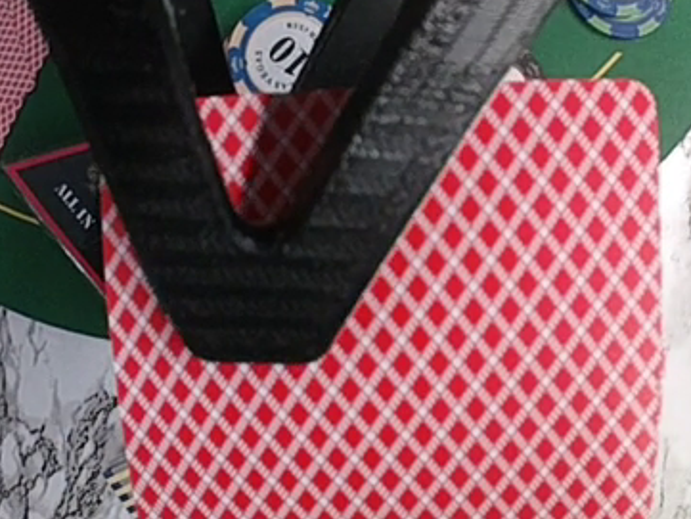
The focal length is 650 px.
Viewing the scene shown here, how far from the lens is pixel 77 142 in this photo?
21.7 cm

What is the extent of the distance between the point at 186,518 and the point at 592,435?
0.157 feet

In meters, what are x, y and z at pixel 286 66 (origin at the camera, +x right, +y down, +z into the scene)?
(-0.019, -0.059, 0.192)

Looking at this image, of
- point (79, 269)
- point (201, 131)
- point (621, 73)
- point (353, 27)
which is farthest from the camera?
point (79, 269)

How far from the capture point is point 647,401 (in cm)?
6.5

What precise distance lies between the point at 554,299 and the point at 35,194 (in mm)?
197

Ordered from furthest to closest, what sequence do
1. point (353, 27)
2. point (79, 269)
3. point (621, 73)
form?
1. point (79, 269)
2. point (621, 73)
3. point (353, 27)

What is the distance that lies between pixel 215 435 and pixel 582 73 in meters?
0.183

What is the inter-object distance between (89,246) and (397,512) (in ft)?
0.565

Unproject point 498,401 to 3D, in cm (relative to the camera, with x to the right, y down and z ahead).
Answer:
(1.6, 1.5, 6.6)

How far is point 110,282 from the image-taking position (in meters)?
0.066

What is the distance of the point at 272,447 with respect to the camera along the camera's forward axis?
6.9 centimetres

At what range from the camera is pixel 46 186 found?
8.21 inches

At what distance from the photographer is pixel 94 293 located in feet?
0.732

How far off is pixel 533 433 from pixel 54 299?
204 millimetres

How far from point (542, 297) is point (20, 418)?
0.236 meters

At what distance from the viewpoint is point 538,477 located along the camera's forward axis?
6.7cm

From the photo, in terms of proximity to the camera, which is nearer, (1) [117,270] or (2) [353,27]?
(1) [117,270]

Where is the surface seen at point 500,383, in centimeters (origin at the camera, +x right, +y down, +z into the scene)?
(1.6, 1.3, 6.6)

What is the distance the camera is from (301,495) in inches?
2.74

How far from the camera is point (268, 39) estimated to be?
0.627 feet

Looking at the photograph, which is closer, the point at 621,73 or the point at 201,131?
the point at 201,131

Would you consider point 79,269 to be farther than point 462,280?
Yes
